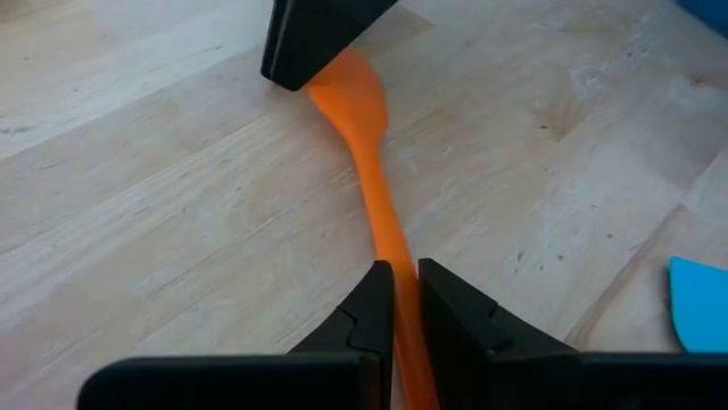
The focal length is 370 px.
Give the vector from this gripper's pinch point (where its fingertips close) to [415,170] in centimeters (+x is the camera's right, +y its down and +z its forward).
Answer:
(0.6, -3.2, 1.5)

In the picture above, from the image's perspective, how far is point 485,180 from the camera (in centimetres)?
12.0

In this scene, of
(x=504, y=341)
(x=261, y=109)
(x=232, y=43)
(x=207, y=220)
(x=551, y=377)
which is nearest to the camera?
(x=551, y=377)

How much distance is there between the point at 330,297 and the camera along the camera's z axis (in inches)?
4.04

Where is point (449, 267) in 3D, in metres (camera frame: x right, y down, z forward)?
(0.023, 0.016, 0.103)

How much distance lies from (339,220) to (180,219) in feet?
0.166

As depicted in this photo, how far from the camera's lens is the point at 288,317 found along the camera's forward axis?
0.100 metres

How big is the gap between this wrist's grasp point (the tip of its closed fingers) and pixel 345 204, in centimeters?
2.8

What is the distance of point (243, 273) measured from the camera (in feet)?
0.348

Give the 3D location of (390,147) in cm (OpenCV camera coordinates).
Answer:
(0.8, -2.2, 12.9)

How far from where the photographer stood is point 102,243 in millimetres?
113

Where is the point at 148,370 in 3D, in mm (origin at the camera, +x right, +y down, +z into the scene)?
(-21, 16, 36)

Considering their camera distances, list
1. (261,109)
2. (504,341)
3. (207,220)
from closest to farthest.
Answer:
1. (504,341)
2. (207,220)
3. (261,109)

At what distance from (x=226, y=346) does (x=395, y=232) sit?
0.055 m

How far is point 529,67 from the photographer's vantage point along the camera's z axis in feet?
0.480

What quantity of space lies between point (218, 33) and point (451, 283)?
0.493 feet

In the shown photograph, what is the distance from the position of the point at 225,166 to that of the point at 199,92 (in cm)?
4.2

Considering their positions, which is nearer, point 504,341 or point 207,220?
point 504,341

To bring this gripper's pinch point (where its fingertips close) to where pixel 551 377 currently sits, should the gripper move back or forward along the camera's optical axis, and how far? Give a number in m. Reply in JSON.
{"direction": "back", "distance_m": 0.069}

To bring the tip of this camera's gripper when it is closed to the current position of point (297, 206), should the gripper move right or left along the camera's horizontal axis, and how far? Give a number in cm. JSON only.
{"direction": "left", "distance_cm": 3.2}

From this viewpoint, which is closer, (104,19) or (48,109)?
(48,109)

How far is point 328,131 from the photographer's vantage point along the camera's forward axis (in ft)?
0.442

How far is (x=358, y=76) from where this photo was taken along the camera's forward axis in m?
0.143

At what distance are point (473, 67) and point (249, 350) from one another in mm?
130

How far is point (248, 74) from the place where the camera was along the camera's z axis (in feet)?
0.494

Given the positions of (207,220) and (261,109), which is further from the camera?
(261,109)

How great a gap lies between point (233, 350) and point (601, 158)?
0.410ft
